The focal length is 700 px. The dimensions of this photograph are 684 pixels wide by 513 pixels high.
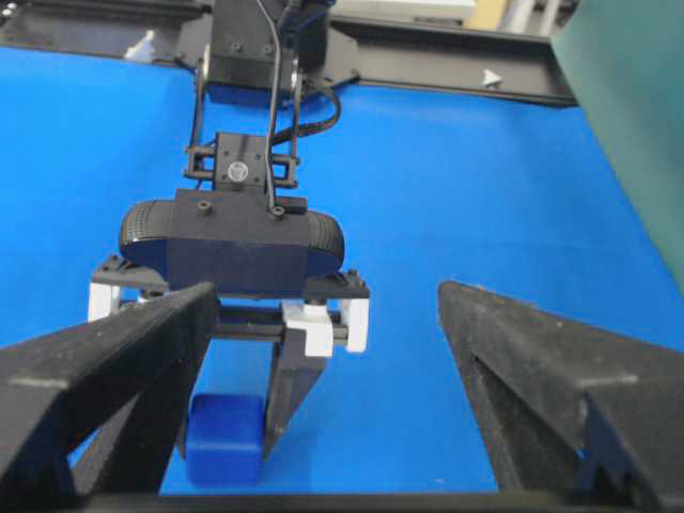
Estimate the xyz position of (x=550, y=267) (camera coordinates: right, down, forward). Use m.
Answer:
(0.181, 0.002, 0.587)

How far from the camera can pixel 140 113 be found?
2.217ft

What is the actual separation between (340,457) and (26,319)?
0.232m

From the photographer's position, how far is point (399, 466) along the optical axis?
1.391 feet

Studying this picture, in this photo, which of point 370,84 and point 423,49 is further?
point 423,49

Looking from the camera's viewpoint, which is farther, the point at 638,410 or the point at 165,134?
the point at 165,134

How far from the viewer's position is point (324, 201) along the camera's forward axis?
61.4 centimetres

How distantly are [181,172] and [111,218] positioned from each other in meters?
0.085

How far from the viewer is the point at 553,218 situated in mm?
640

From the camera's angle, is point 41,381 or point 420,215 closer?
point 41,381

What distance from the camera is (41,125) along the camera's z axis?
640mm

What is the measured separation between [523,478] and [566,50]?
849mm

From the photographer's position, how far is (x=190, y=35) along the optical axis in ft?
2.557

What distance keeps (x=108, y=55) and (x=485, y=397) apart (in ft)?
2.366

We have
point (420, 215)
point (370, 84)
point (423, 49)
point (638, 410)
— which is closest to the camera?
point (638, 410)

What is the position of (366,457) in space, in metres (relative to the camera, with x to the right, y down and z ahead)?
(0.018, 0.118, 0.425)

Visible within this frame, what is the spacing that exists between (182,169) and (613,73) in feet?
1.555

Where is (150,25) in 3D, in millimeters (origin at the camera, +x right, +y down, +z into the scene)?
(-228, -294, 847)

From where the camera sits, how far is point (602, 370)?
97 mm

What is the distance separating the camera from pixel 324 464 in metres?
0.418

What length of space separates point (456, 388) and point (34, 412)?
41.5 centimetres

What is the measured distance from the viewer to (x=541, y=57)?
2.966 ft

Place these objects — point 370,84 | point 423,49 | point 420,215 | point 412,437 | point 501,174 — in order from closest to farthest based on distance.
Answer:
1. point 412,437
2. point 420,215
3. point 501,174
4. point 370,84
5. point 423,49
